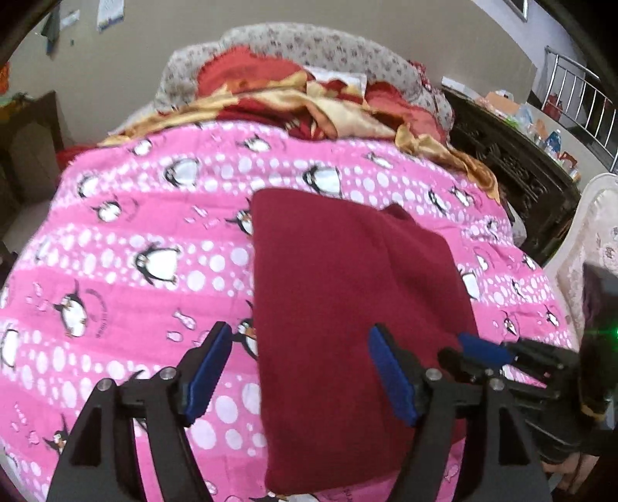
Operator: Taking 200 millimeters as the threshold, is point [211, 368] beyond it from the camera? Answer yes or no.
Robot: No.
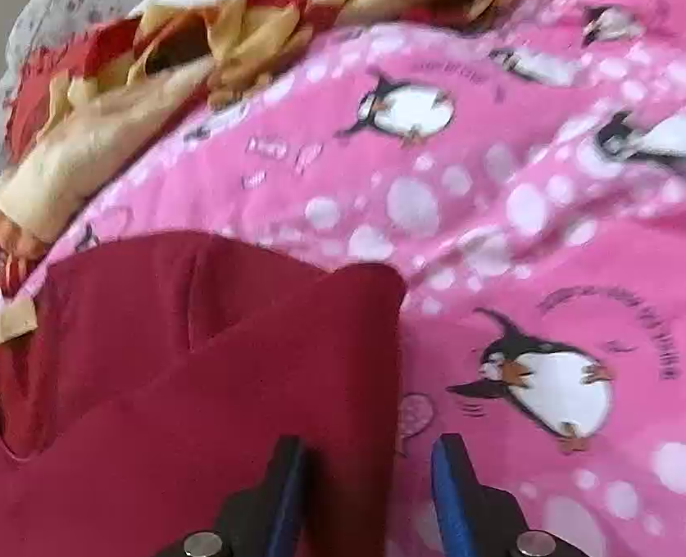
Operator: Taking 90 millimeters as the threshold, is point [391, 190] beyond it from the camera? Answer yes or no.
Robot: Yes.
